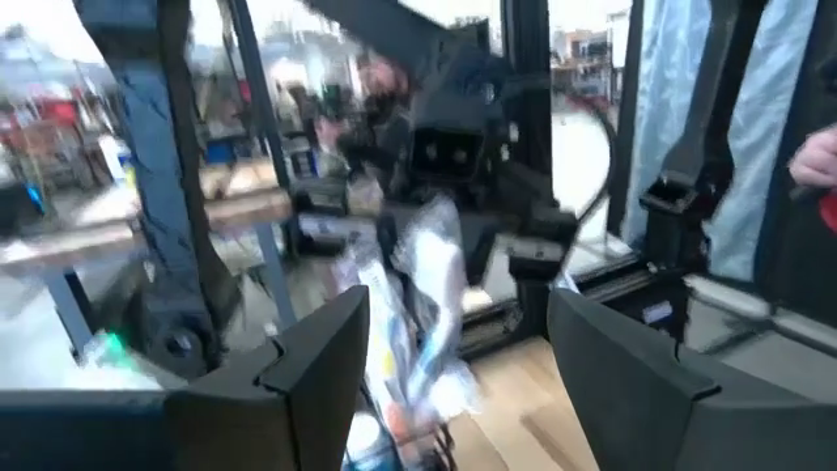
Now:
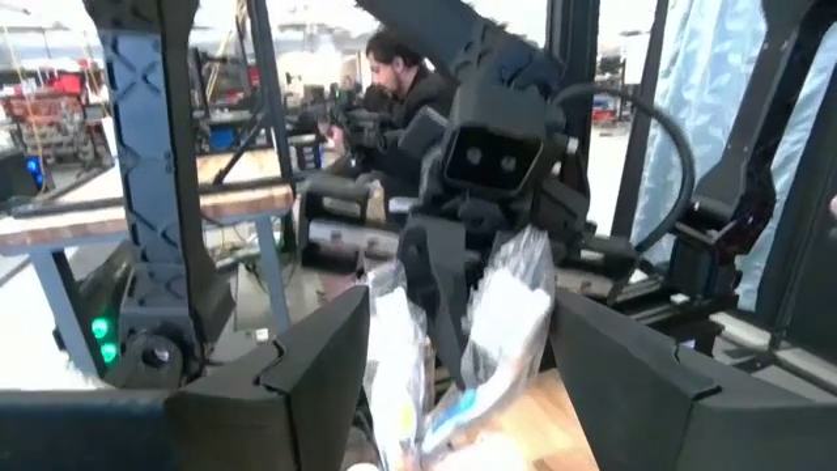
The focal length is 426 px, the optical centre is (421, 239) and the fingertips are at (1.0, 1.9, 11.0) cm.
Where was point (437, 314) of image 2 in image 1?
[410, 285]
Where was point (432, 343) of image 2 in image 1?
[408, 311]
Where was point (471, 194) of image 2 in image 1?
[432, 183]
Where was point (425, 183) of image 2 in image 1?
[395, 177]
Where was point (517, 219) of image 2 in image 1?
[475, 201]
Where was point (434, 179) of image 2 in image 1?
[402, 173]
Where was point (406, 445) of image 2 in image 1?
[392, 390]
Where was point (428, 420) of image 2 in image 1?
[408, 365]
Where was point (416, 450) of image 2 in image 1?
[402, 396]
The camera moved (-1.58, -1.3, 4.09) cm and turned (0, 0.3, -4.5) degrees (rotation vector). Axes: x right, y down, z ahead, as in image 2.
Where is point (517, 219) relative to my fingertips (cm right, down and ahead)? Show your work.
Match in image 1: (475, 201)
Lens distortion: small
Corrected for the turn = (475, 201) rotated by (0, -0.3, 4.5) degrees = (476, 205)
Disparity in x = 476 - 517 = -41 px
Pixels from centre = 476 - 421 = 55 px
Depth = (focal length · move right - pixels from centre · move ahead) / disparity = (426 · (-1.58) - 55 · 4.09) / (-41) = (-673.08 - 224.95) / (-41) = -898.03 / (-41) = 21.9 cm
Right of the camera = (x - centre x) · depth / focal length = (517 - 421) · 21.9 / 426 = 4.9 cm
Down from the camera = (y - centre y) · depth / focal length = (219 - 239) · 21.9 / 426 = -1.0 cm
From the fingertips = (right, down, depth) - fingertips = (4.9, -1.0, 21.9) - (1.0, 1.9, 11.0) = (3.9, -2.9, 10.9) cm
Between the fingers? no
